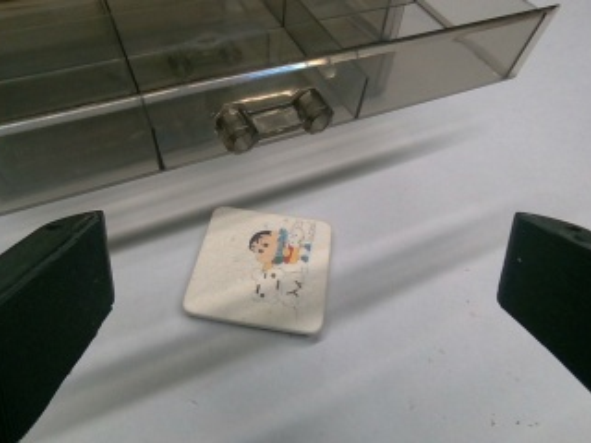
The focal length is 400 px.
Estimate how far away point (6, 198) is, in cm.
11.4
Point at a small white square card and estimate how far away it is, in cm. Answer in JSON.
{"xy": [259, 270], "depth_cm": 17.7}
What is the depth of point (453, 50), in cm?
13.7
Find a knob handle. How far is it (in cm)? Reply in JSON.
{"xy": [274, 117], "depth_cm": 12.2}
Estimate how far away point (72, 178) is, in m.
0.117
